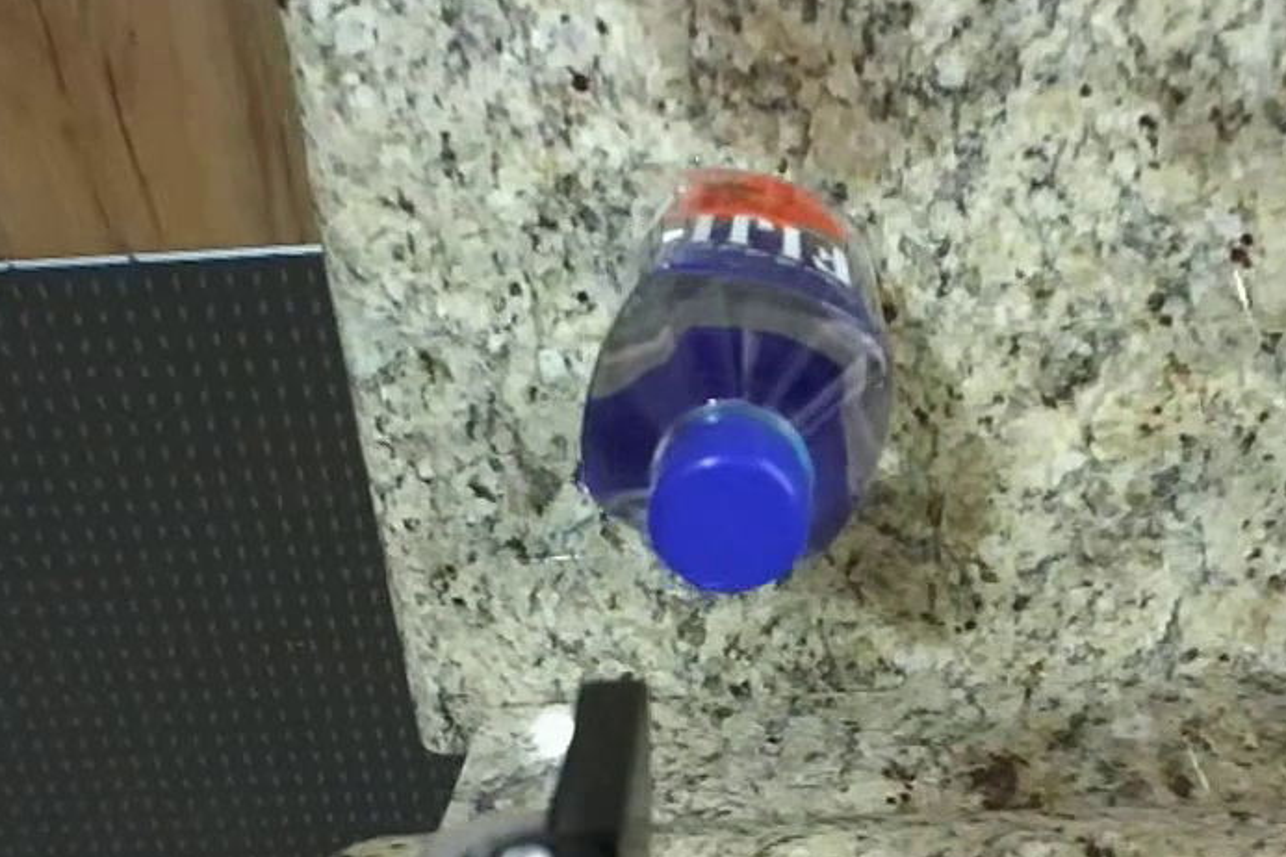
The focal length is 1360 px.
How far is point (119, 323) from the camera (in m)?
1.29
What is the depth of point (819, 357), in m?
0.27
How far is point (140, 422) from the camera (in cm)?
132.9
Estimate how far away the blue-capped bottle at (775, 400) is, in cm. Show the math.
Real span ≈ 6.1 cm
Edge pixels: (612, 325), (880, 449)
Span in pixels = √((880 − 612)² + (449 − 325)²) = 295 px
Depth = focal length × real span / span in pixels = 1360 × 6.1 / 295 = 28.1 cm
